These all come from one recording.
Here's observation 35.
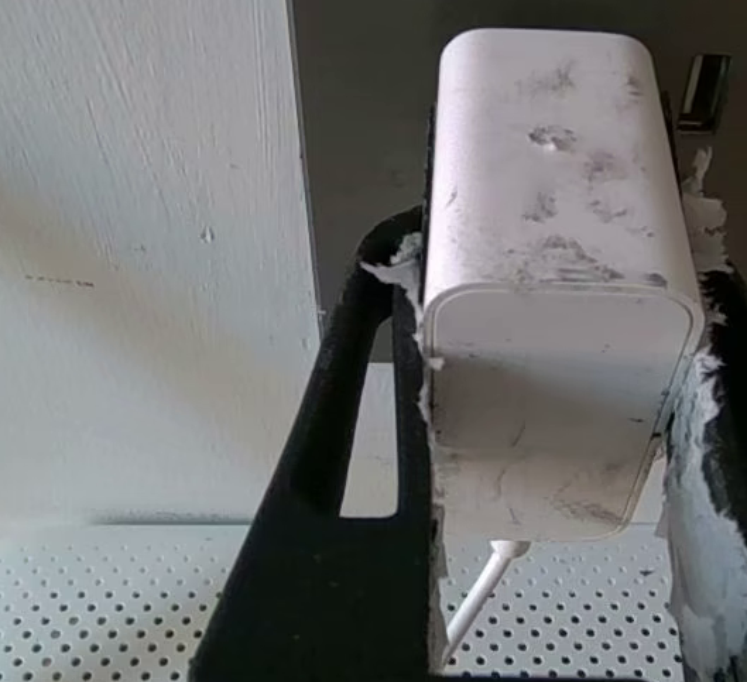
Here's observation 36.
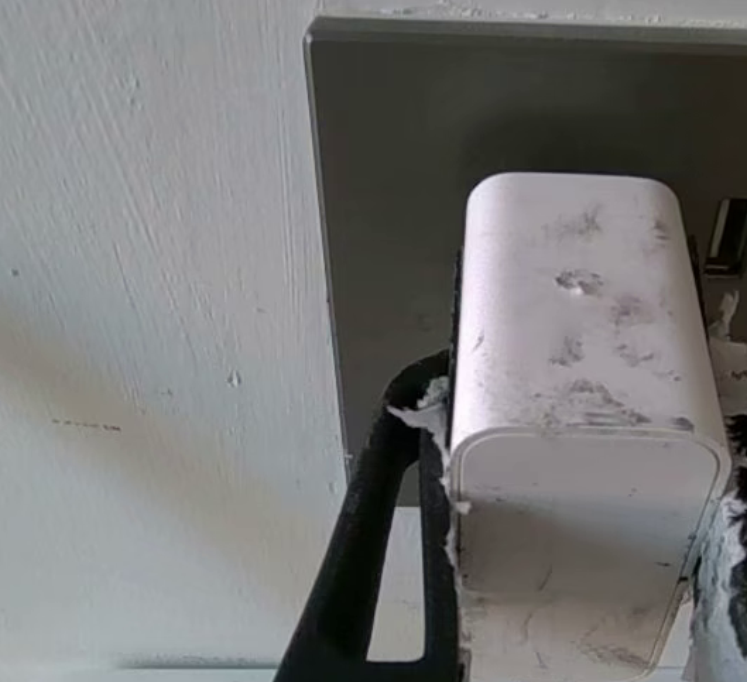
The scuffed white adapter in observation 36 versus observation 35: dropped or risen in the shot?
Dropped
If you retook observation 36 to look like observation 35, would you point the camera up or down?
Down
